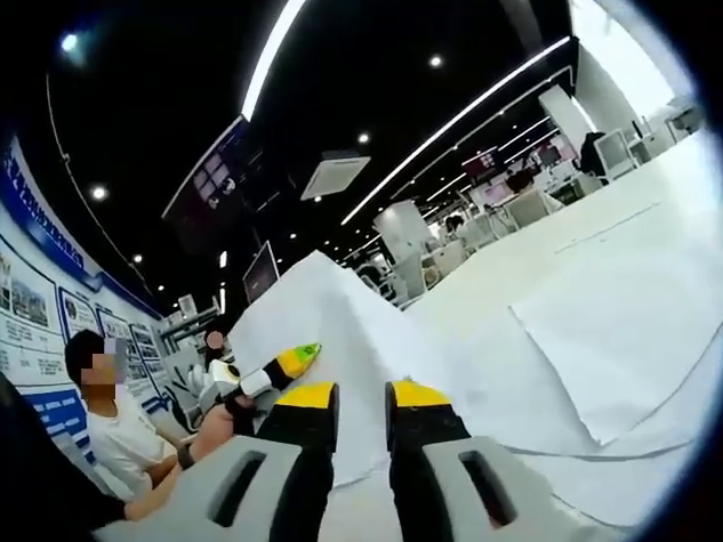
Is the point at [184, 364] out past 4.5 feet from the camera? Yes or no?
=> yes
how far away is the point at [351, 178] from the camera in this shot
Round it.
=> Depth: 12 feet.
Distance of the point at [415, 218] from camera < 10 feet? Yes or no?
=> no
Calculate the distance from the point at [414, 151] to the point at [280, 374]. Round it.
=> approx 15 feet
